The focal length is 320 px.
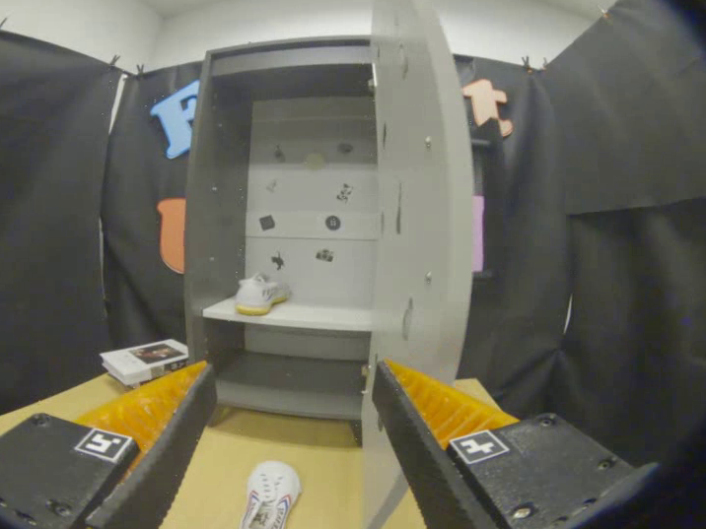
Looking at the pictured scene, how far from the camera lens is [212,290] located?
24.71 inches

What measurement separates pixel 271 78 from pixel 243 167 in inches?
10.82

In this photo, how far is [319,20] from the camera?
1.19 metres

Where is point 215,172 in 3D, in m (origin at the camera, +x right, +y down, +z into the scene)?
(-0.284, -0.223, 0.610)

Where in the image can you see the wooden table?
[331,513]

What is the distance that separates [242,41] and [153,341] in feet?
5.55

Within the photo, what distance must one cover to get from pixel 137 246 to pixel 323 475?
992 millimetres

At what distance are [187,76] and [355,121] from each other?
76.9 cm

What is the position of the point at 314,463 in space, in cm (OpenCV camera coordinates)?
(-5.2, 44.2, 51.0)

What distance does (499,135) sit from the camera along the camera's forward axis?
1.04 meters

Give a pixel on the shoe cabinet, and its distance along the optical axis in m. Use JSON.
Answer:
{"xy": [217, 208], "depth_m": 0.635}

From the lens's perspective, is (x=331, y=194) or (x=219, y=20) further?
(x=219, y=20)

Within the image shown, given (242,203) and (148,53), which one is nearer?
(242,203)

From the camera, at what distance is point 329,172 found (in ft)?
2.64

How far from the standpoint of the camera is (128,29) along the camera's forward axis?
1006 millimetres

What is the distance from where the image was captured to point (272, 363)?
73.6 centimetres

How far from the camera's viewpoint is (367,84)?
68.4 cm

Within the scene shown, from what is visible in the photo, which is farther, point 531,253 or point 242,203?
point 531,253

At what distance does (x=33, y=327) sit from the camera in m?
0.64

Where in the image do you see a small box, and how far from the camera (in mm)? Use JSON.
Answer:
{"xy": [144, 361], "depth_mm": 659}
